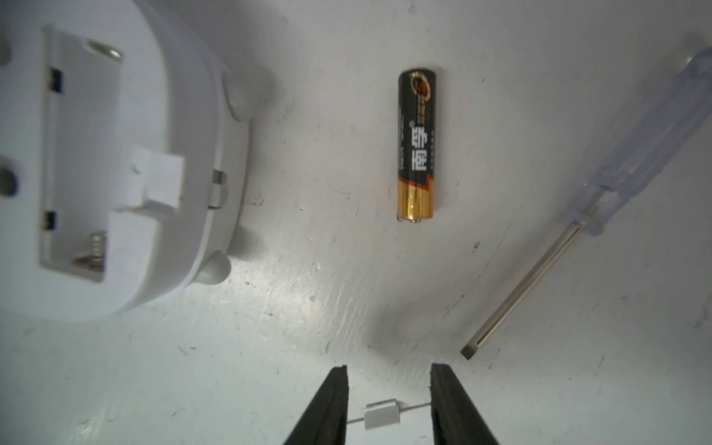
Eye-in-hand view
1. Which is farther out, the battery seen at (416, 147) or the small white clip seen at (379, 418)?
the small white clip
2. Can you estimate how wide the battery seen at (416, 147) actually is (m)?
0.013 m
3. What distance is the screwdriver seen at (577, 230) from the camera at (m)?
0.107 m
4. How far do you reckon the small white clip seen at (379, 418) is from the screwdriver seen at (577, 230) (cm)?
12.0 cm
